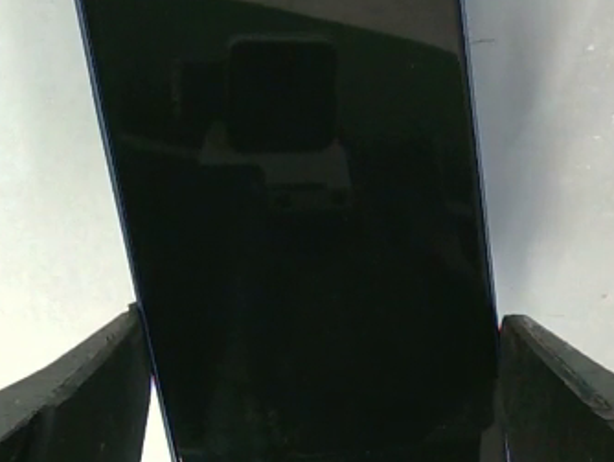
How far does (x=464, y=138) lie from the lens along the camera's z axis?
14.1 centimetres

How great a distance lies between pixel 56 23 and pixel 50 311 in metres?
0.084

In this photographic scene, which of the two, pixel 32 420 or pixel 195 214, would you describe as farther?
pixel 195 214

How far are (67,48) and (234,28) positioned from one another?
55 mm

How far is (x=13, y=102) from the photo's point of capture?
17.9 centimetres

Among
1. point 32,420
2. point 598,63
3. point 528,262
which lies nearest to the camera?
point 32,420

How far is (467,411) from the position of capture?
0.156 meters

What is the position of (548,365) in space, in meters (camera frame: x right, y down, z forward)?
(0.039, 0.021, 0.114)

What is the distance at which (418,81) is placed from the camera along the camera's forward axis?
13.8 cm

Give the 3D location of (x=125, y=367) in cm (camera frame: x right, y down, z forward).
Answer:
(-3.2, 2.4, 12.8)

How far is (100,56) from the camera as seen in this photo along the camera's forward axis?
0.135 meters

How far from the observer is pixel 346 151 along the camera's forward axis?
0.462 feet

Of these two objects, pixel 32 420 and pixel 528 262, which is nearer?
pixel 32 420

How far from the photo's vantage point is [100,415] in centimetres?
11.3

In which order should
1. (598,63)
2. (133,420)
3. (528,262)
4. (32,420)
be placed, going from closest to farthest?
(32,420), (133,420), (598,63), (528,262)

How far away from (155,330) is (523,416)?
0.246 feet

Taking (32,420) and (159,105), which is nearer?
(32,420)

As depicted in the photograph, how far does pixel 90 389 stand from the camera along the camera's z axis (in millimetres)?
109

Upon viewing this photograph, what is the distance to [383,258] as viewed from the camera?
5.77 inches

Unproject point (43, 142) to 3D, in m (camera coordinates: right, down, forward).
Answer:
(-0.067, -0.022, 0.183)

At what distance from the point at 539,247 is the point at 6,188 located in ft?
0.453

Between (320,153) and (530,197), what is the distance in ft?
0.194

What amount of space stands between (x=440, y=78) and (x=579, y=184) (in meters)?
0.051
